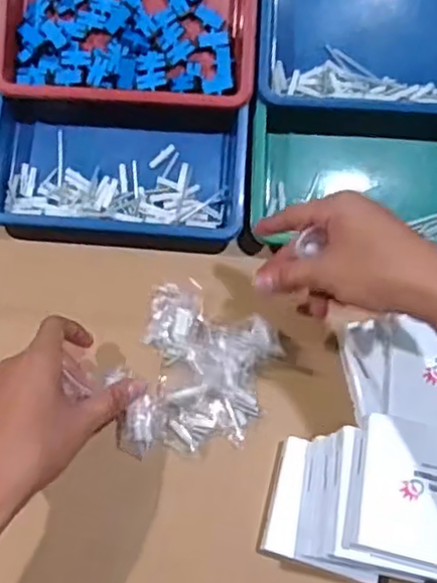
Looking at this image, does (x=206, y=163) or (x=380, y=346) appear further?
(x=206, y=163)

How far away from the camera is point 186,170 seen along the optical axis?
61.5cm

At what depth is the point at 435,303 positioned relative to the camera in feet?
1.30

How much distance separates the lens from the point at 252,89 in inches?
23.23

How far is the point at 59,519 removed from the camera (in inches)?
20.76

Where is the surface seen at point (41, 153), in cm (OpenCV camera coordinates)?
(-17.0, -13.3, 61.6)

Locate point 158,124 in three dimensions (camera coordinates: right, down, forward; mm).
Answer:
(-58, -161, 621)

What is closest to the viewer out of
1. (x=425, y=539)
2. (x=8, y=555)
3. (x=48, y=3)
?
(x=425, y=539)

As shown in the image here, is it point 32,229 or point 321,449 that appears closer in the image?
point 321,449

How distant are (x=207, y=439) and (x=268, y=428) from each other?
0.05 metres

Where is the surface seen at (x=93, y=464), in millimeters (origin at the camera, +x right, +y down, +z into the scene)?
(-101, 138, 540)

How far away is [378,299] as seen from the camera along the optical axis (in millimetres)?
421

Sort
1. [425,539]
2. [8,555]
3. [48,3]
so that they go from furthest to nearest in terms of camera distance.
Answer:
[48,3] → [8,555] → [425,539]

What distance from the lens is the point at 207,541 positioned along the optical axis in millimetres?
542

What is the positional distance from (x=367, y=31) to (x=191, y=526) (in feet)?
1.56

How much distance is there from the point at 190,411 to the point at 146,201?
0.640 ft

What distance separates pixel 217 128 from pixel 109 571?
39.2cm

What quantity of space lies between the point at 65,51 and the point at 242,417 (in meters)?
0.37

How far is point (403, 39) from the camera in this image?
24.90 inches

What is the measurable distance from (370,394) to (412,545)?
129 mm

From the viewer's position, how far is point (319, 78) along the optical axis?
61.3cm

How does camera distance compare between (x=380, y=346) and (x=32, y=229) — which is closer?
(x=380, y=346)

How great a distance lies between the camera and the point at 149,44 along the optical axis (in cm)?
60.0
